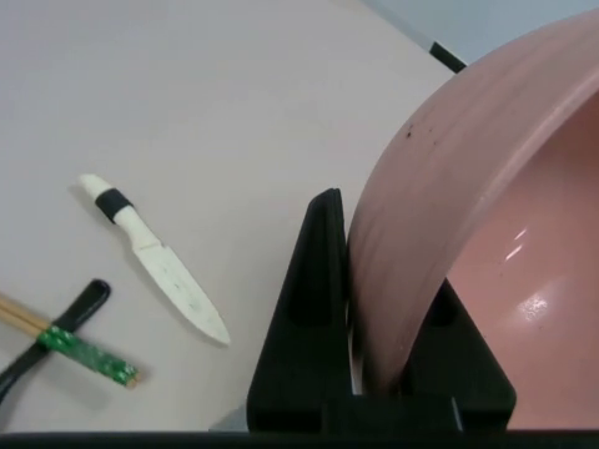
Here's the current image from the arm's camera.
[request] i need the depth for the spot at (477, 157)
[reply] Close to 6.4 centimetres.
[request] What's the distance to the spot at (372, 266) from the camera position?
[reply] Somewhere near 7.8 centimetres.
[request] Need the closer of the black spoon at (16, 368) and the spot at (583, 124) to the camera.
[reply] The spot at (583, 124) is closest.
